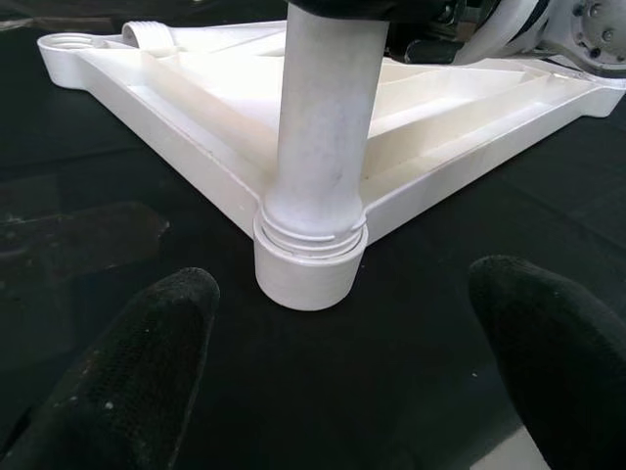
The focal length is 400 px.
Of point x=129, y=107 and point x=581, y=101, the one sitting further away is point x=581, y=101.
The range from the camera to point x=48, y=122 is 0.293 m.
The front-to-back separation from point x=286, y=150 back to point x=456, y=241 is 0.095 m.
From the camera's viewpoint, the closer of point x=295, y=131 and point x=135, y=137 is point x=295, y=131.
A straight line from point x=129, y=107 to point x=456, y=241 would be 0.249 m long.
